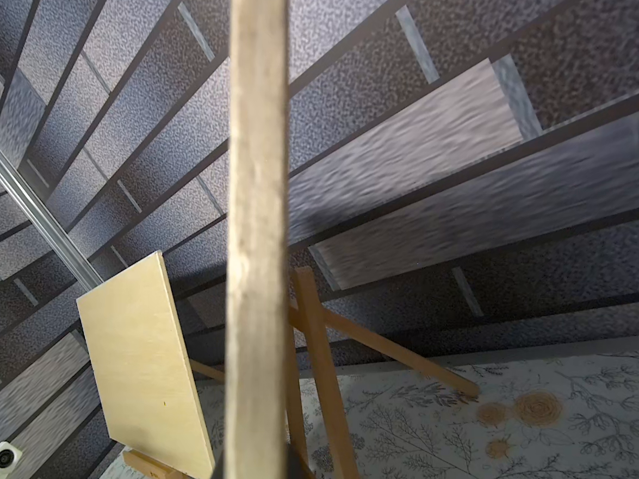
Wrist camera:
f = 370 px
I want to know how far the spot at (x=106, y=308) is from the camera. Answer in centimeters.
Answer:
60.8
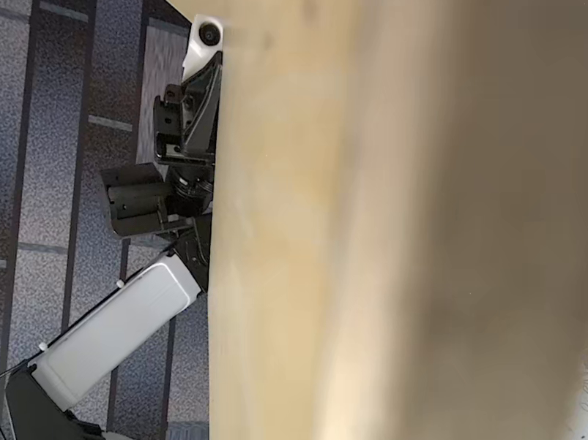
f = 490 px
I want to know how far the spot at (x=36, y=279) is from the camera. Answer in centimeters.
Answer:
71.7
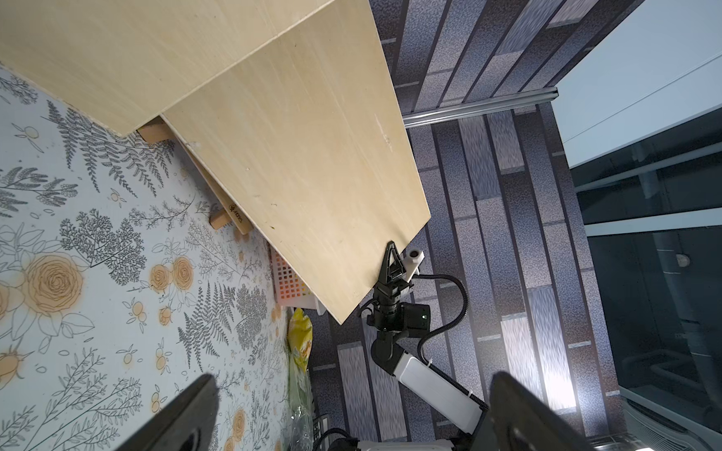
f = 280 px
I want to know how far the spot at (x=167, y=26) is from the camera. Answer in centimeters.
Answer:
17.2
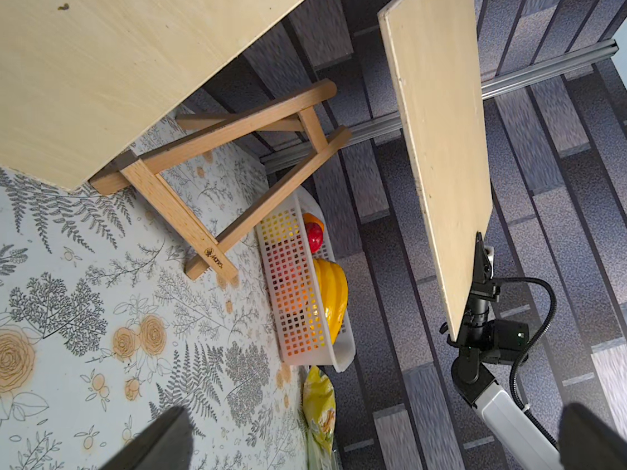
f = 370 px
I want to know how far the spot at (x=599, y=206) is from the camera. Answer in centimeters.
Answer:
80.0
